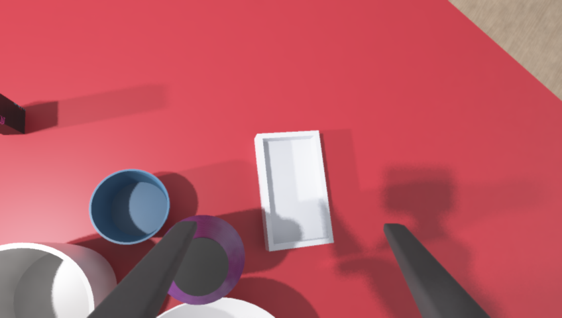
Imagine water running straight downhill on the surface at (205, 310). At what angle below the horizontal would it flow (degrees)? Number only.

59

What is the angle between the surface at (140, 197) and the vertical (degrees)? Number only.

90

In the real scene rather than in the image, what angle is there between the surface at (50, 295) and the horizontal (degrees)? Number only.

0

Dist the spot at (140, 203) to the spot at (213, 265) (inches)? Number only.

7

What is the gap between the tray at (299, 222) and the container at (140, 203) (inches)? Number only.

3

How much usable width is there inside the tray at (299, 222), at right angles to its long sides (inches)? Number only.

2

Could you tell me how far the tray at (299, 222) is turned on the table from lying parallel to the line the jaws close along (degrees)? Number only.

83

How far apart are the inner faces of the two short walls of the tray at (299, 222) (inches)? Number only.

4

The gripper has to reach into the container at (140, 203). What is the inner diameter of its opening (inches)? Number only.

2

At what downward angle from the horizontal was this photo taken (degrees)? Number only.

73

